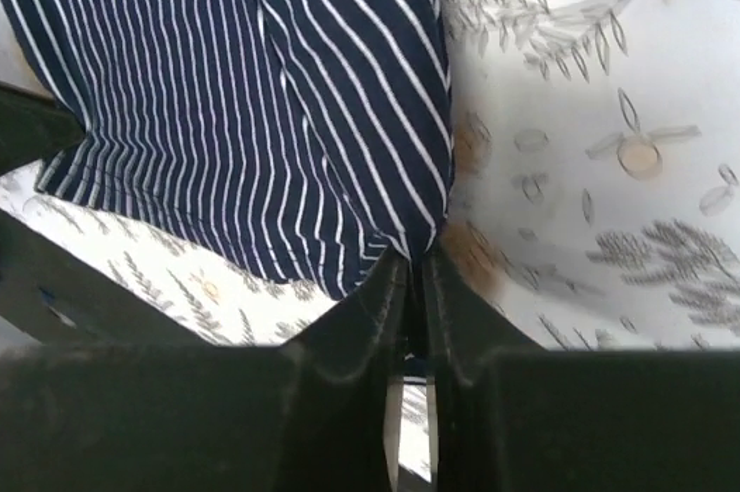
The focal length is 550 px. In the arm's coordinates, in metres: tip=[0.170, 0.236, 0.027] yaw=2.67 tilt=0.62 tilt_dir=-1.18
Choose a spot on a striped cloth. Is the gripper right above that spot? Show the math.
Striped cloth: at (221, 0)
Where the gripper would land: (416, 254)
Error right in the picture: about -0.068 m
Error up in the picture: about 0.059 m
Picture right, in the arm's axes = (cos(yaw), sin(yaw)) = (cos(2.67), sin(2.67)) = (-0.891, 0.454)
Picture up, in the arm's axes = (-sin(yaw), cos(yaw)) = (-0.454, -0.891)
Move = error right * picture right + error up * picture up = -0.068 * (-0.891, 0.454) + 0.059 * (-0.454, -0.891) = (0.034, -0.083) m
New position = tip + move = (0.170, 0.236) + (0.034, -0.083) = (0.204, 0.153) m
Length of the move = sqrt(0.034^2 + (-0.083)^2) = 0.090 m
Lined up (within 0.02 m)? 0.090 >= 0.02, so no
